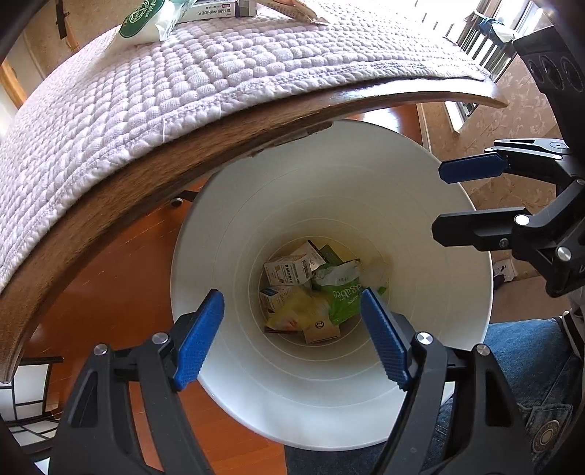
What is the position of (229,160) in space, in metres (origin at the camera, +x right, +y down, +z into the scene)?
(-0.026, -0.034, 0.092)

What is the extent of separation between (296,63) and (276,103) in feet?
0.12

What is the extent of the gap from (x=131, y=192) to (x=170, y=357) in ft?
0.22

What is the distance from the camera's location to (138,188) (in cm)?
7.7

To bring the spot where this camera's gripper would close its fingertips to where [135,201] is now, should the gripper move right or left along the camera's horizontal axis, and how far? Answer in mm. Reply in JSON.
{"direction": "left", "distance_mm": 62}

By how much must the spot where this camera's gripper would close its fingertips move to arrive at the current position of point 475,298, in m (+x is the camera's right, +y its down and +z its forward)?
(0.184, 0.023, 0.028)

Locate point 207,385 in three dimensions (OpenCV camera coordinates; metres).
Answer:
(-0.045, 0.081, 0.100)

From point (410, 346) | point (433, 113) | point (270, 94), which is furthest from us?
point (433, 113)

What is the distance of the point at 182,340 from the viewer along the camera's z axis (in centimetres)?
7.2

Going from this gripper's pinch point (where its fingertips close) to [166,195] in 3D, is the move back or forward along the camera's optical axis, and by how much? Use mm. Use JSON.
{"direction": "back", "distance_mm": 46}

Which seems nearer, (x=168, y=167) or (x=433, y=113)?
(x=168, y=167)

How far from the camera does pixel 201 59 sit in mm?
92

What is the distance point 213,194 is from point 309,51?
0.11 meters

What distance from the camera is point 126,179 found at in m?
0.08

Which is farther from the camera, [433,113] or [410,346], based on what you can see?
[433,113]

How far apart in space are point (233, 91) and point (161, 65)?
0.07m

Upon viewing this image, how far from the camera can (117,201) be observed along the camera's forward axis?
75mm

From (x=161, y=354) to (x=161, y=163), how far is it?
76 mm

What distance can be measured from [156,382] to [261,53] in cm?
15.8

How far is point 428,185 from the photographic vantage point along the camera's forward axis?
0.19m

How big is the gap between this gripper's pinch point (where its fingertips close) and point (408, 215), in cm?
16.9

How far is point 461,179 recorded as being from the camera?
122 mm

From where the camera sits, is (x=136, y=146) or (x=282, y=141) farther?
(x=282, y=141)

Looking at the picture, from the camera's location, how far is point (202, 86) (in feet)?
0.29

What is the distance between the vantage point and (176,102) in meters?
0.08

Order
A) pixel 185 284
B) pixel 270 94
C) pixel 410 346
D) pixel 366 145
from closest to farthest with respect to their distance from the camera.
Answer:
pixel 410 346 < pixel 270 94 < pixel 185 284 < pixel 366 145

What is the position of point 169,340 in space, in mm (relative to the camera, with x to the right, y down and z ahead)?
(-44, 37, 69)
